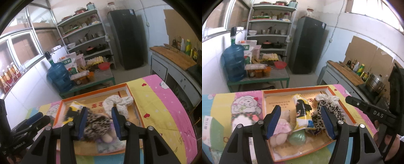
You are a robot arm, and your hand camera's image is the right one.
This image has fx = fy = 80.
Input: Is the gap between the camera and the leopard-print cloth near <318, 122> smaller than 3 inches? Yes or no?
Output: no
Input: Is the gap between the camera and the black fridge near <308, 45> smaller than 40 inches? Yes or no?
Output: no
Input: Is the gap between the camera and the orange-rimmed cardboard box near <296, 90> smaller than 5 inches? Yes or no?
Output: no
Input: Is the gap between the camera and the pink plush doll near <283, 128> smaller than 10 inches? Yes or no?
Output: yes
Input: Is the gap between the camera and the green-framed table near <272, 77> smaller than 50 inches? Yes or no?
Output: yes
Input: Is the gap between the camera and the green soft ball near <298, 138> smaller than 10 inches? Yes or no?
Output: yes
